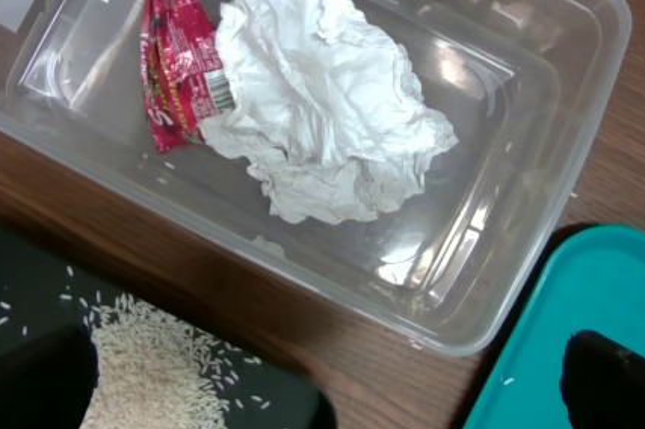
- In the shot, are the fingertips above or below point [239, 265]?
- Below
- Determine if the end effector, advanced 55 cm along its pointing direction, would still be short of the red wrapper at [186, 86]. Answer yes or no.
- No
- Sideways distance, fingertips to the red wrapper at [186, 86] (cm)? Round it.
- 9 cm left
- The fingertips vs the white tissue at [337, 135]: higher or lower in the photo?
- Lower
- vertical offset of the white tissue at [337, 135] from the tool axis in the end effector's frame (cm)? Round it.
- 3 cm down
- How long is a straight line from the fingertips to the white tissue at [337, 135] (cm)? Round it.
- About 20 cm
